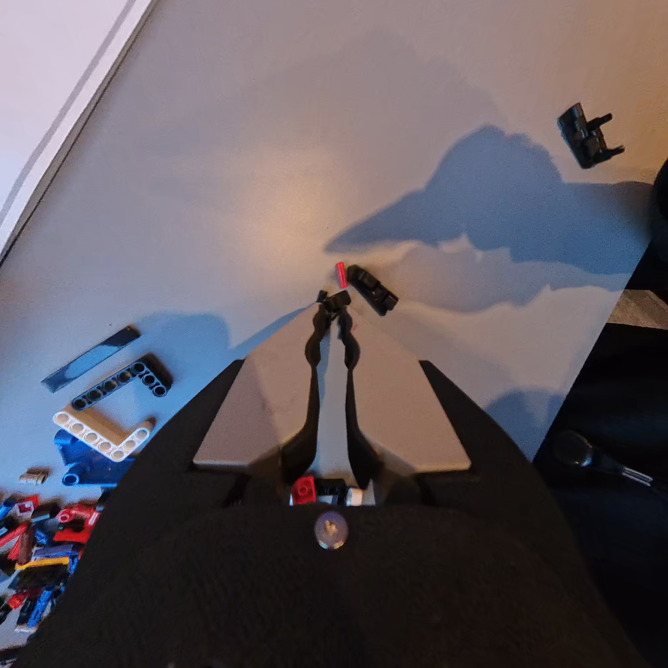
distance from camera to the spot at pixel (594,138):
19.9 centimeters
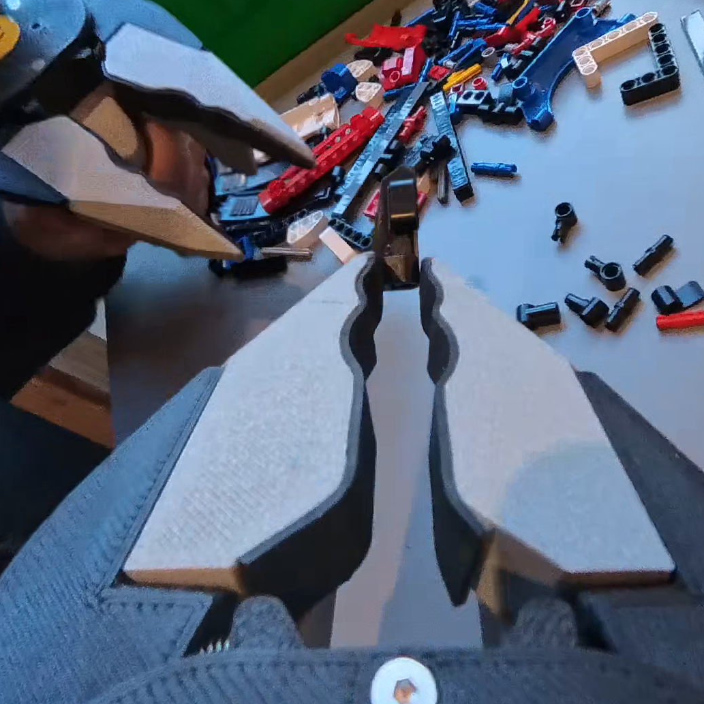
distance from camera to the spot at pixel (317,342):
10.4 centimeters
